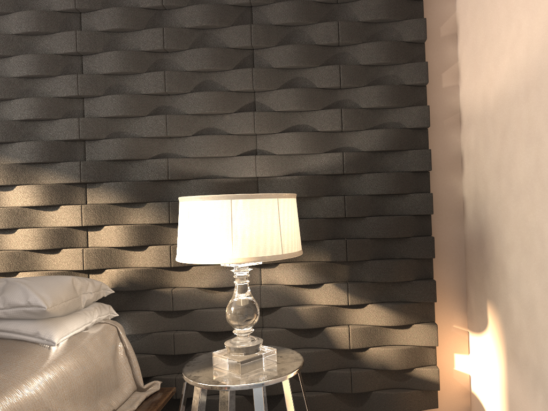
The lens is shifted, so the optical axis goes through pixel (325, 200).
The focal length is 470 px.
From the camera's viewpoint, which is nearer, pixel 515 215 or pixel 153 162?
pixel 515 215

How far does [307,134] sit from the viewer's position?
2.14 meters

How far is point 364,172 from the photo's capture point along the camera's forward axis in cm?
216

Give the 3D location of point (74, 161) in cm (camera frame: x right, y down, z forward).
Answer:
(-116, -18, 218)

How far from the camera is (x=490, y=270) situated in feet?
6.09

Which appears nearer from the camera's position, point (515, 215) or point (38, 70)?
point (515, 215)

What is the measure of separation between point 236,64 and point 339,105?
51 centimetres

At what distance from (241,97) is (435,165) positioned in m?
0.96

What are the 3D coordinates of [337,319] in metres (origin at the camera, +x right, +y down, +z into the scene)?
(0.06, 0.55, 2.17)

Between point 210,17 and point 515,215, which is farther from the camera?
point 210,17

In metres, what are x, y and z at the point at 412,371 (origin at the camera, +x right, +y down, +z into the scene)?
(0.40, 0.78, 2.15)

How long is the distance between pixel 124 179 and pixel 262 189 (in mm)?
640

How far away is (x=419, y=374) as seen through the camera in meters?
2.14

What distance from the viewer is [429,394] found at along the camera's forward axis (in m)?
2.17

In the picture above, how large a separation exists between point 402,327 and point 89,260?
1.46m

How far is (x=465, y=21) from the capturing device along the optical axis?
208 centimetres

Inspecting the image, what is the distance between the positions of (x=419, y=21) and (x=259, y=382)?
1.67 meters

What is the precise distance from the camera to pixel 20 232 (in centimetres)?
216

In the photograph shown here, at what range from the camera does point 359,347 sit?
214cm

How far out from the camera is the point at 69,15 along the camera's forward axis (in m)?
2.19

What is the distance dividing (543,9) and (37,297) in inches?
75.0
